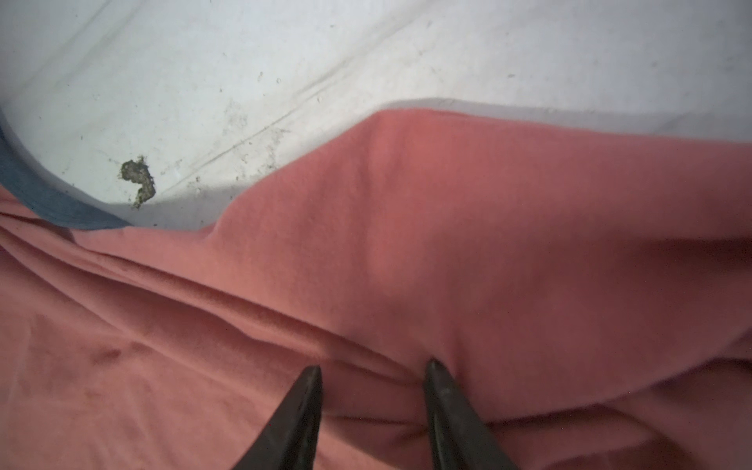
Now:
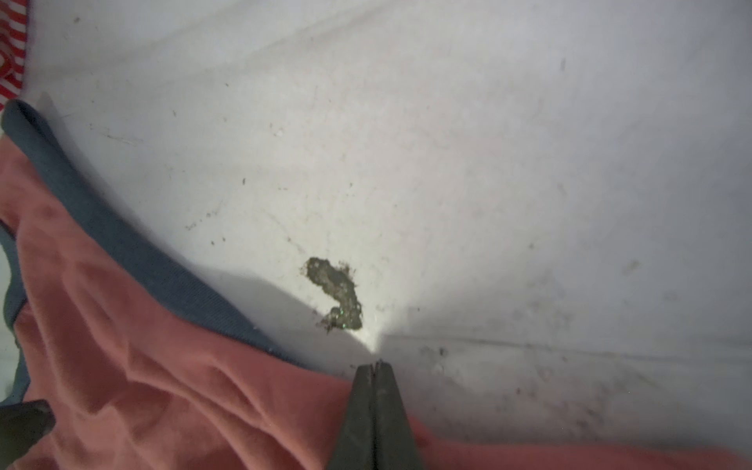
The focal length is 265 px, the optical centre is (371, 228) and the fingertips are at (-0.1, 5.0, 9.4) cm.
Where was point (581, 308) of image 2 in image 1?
[248, 109]
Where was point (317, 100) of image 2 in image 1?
[114, 69]
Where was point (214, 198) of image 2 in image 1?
[66, 159]
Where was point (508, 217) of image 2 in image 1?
[208, 81]
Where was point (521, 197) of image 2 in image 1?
[210, 68]
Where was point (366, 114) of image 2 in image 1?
[137, 64]
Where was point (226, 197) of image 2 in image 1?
[73, 154]
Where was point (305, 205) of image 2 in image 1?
[115, 132]
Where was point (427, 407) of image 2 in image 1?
[198, 223]
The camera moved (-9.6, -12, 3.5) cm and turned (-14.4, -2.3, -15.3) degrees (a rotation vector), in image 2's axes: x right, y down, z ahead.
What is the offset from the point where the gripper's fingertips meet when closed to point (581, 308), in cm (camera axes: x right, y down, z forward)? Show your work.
Same point in image 1: (248, 109)
Lens distortion: small
With the camera's turn undone = (248, 109) rotated by (14.4, 2.3, 15.3) degrees = (291, -14)
Disparity in y = -14 - 308 = -322 px
Pixels from centre = -14 - 228 = -242 px
Depth = (focal length * move down - pixels from centre * move ahead) / disparity = (265 * (-12) - (-242) * 3.5) / (-322) = (-3180 - (-847)) / (-322) = -2333 / (-322) = 7.2 cm
Right of the camera = (x - centre x) * depth / focal length = (581 - 371) * 7.2 / 265 = 5.7 cm
Down from the camera = (y - centre y) * depth / focal length = (308 - 228) * 7.2 / 265 = 2.2 cm
From the fingertips = (right, down, depth) - fingertips = (5.7, 2.2, 7.2) - (-0.1, 5.0, 9.4) = (5.8, -2.8, -2.2) cm
Between the fingers? no
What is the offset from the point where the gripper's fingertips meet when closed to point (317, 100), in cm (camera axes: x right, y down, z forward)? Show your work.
Same point in image 1: (114, 69)
Lens distortion: small
With the camera's turn undone = (114, 69) rotated by (14.4, 2.3, 15.3) degrees = (143, -113)
Disparity in y = -113 - 100 = -213 px
Pixels from centre = -113 - 228 = -341 px
Depth = (focal length * move down - pixels from centre * move ahead) / disparity = (265 * (-12) - (-341) * 3.5) / (-213) = (-3180 - (-1193.5)) / (-213) = -1986.5 / (-213) = 9.3 cm
Right of the camera ~ -1.9 cm
Down from the camera ~ -4.2 cm
From the fingertips = (right, down, depth) - fingertips = (-1.9, -4.2, 9.3) - (-0.1, 5.0, 9.4) = (-1.8, -9.2, -0.1) cm
Between the fingers? no
